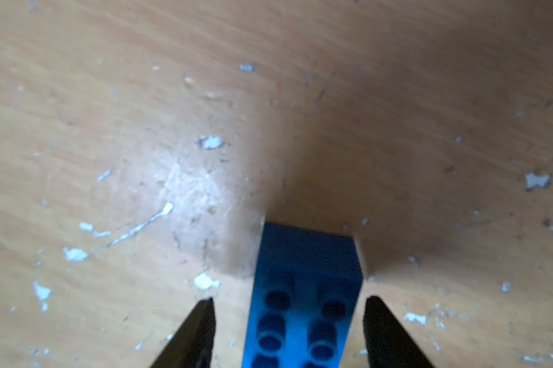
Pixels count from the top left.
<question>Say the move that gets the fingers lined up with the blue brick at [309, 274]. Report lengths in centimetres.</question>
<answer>0.7 cm to the right and 2.1 cm up in the gripper frame.</answer>
